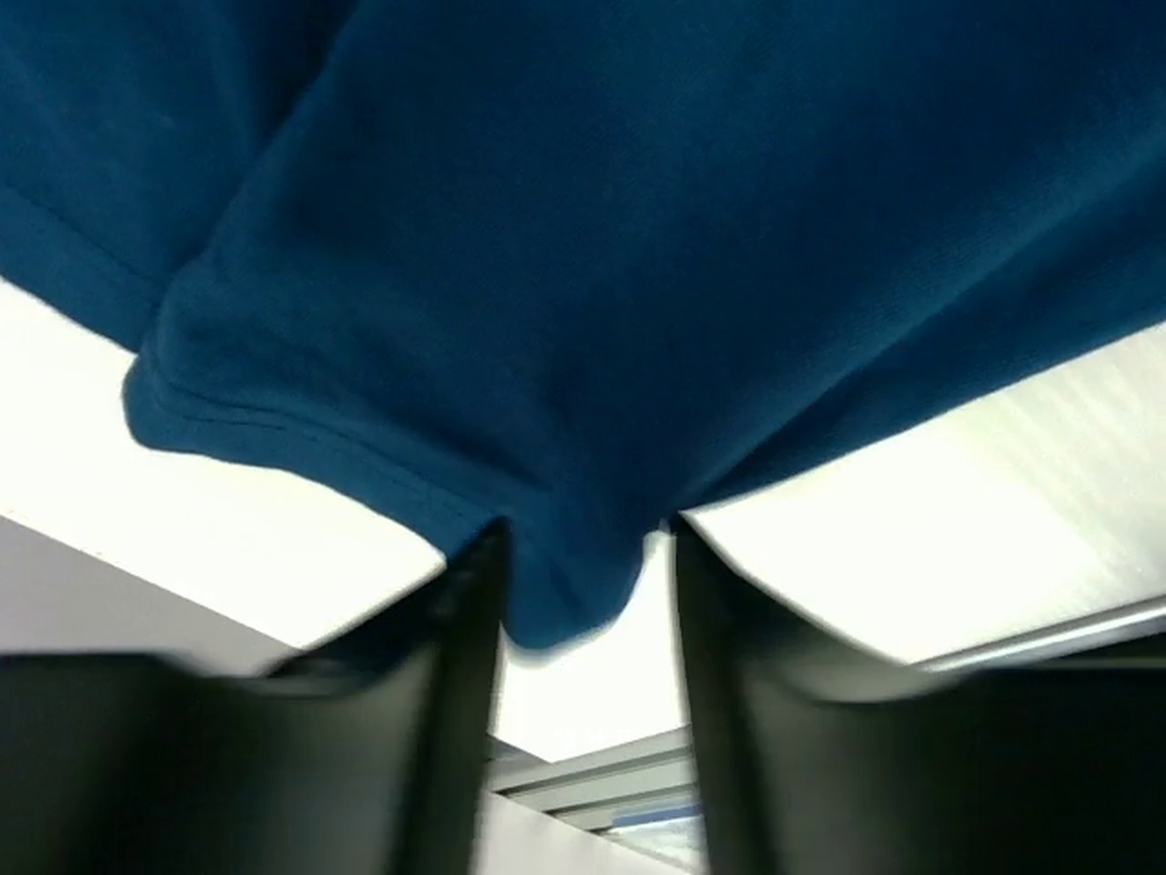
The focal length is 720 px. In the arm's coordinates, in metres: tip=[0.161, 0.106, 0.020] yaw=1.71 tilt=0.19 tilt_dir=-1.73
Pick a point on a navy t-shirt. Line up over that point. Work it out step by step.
Navy t-shirt: at (602, 274)
Going straight down, the gripper lands at: (588, 512)
Offset right in the picture ≈ 0.001 m
Offset up in the picture ≈ 0.055 m
Picture right, in the arm's axes = (cos(yaw), sin(yaw)) = (cos(1.71), sin(1.71)) = (-0.139, 0.990)
Picture up, in the arm's axes = (-sin(yaw), cos(yaw)) = (-0.990, -0.139)
Move = offset right * picture right + offset up * picture up = 0.001 * (-0.139, 0.990) + 0.055 * (-0.990, -0.139) = (-0.055, -0.007) m
New position = tip + move = (0.161, 0.106) + (-0.055, -0.007) = (0.106, 0.099) m
Length of the move = sqrt((-0.055)^2 + (-0.007)^2) = 0.055 m
Lined up to begin with (within 0.02 m)? 0.055 >= 0.02, so no
